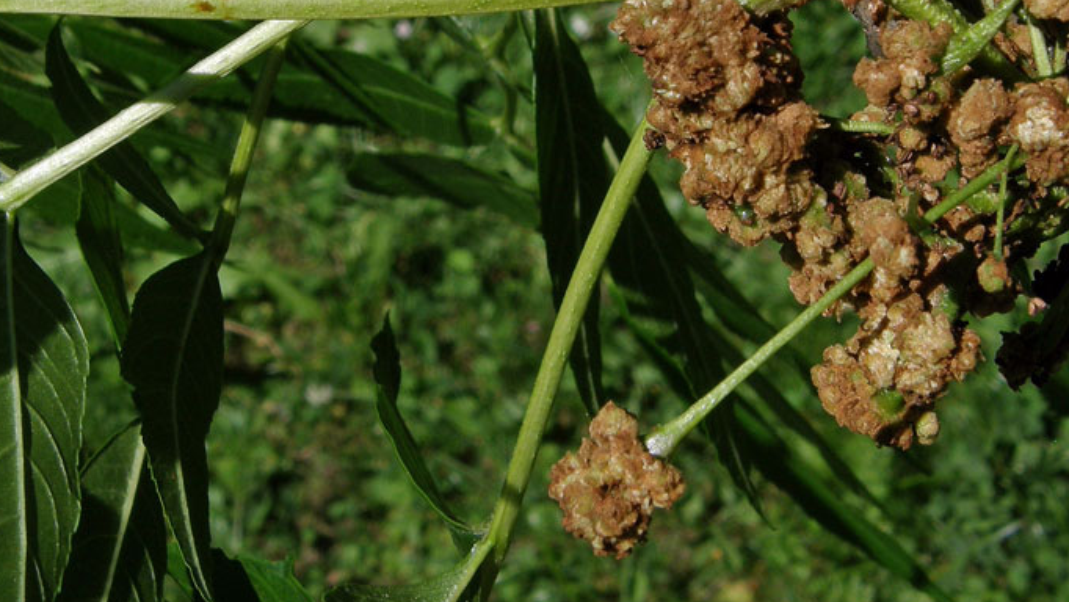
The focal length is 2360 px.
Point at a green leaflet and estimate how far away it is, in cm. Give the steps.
Location: (179, 395)
Edges: (171, 264), (204, 598)
Size in pixels = sqrt((204 - 171)^2 + (598 - 264)^2) = 336 px
Real size: about 3.6 cm
Distance from the camera = focal length * real size / size in pixels = 2360 * 3.6 / 336 = 25.3 cm
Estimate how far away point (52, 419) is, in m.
0.245
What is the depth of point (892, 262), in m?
0.229
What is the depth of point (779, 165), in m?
0.232
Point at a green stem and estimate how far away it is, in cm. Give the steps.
Location: (568, 337)
Edges: (492, 563), (643, 118)
Size in pixels = sqrt((643 - 492)^2 + (563 - 118)^2) = 470 px
Real size: about 5.0 cm
Distance from the camera = focal length * real size / size in pixels = 2360 * 5.0 / 470 = 25.1 cm
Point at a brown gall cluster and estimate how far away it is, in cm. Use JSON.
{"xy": [818, 192], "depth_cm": 23.8}
